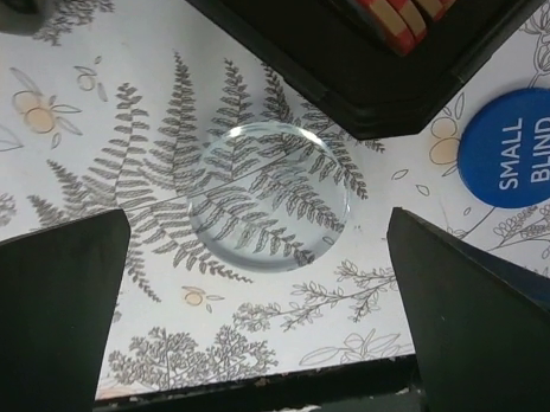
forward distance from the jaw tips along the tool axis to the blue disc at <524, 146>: 3.5 cm
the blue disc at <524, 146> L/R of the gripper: right
